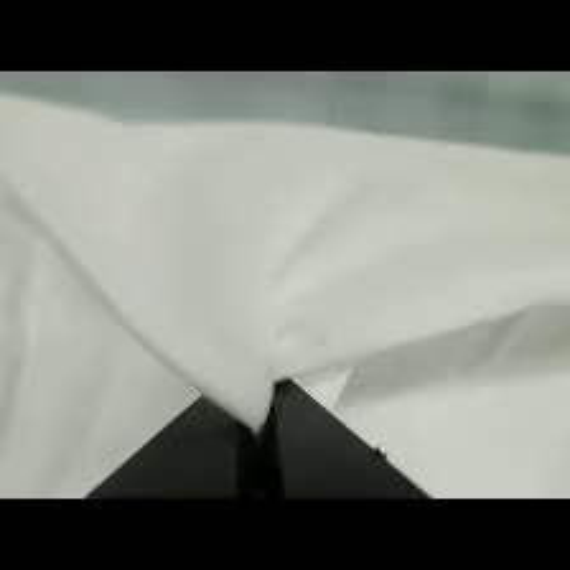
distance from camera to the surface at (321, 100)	29.5 centimeters.
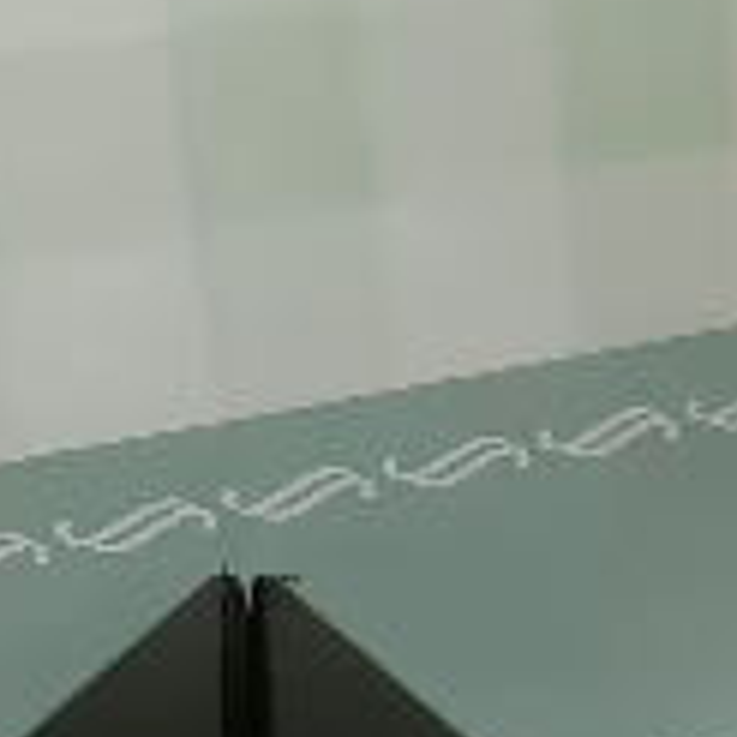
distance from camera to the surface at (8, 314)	27.8 centimeters.
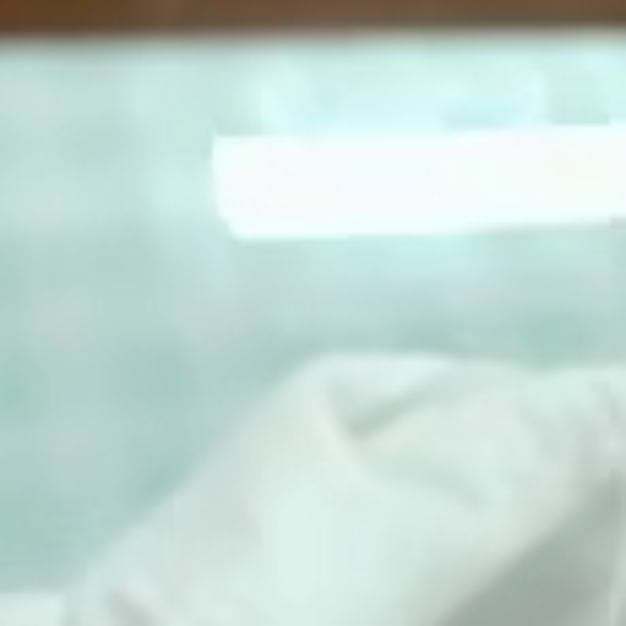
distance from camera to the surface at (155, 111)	76.9 centimeters.
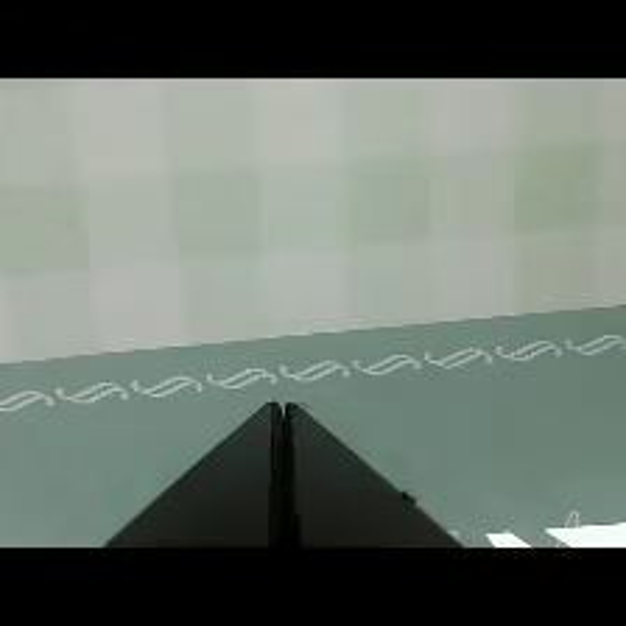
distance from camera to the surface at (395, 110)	29.9 centimeters.
